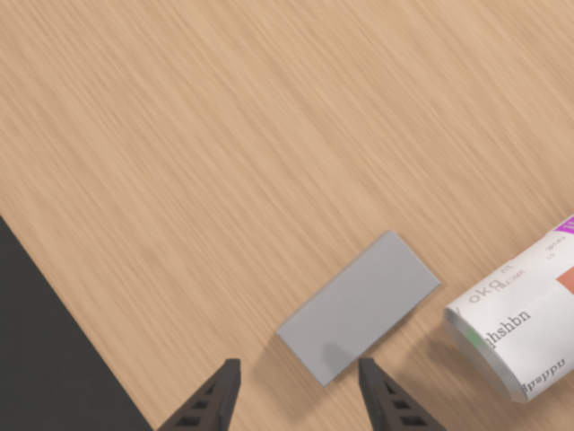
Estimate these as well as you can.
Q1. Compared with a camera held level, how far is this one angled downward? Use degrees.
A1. roughly 86°

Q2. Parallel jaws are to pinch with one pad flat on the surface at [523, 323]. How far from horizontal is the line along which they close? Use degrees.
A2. roughly 66°

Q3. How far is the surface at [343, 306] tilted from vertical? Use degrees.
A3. roughly 90°

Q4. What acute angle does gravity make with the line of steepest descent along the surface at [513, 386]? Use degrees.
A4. roughly 42°

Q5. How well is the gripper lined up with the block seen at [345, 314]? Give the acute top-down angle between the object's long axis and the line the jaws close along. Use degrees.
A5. roughly 41°

